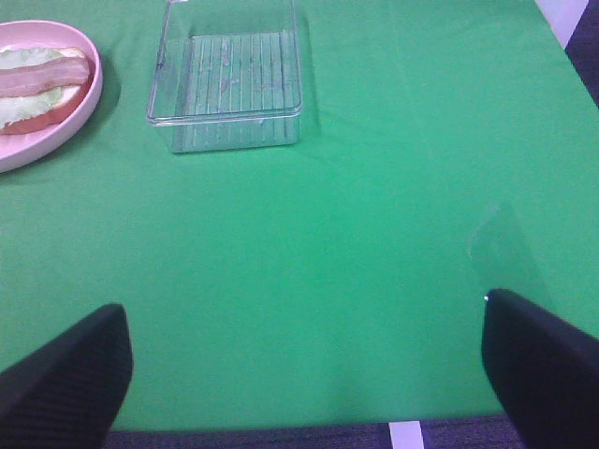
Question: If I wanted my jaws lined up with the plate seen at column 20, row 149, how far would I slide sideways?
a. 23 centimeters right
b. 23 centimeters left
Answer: b

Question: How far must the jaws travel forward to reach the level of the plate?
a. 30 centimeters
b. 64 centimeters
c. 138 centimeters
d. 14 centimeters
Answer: a

